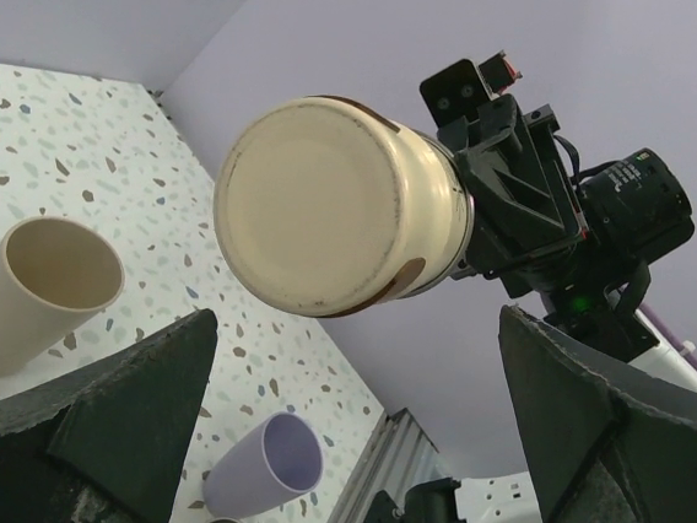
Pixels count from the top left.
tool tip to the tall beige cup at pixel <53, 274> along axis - 162 millimeters
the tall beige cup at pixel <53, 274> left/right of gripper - left
